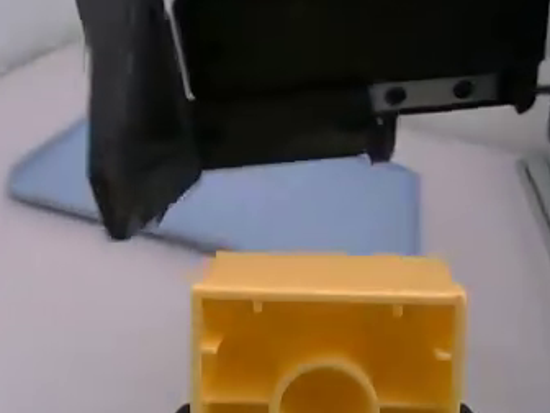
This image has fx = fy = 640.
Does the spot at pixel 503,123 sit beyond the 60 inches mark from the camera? Nope.
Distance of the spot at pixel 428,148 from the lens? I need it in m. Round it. The range from the camera to the spot at pixel 428,148 is 0.87 metres.
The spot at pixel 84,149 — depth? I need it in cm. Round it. Along the camera's viewing axis, the spot at pixel 84,149 is 66 centimetres out.
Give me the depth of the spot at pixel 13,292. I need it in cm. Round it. From the lens, the spot at pixel 13,292 is about 46 centimetres away.
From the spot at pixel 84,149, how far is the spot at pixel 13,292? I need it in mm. Taking depth into account, the spot at pixel 84,149 and the spot at pixel 13,292 are 230 millimetres apart.
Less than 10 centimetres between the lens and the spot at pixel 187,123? Nope.
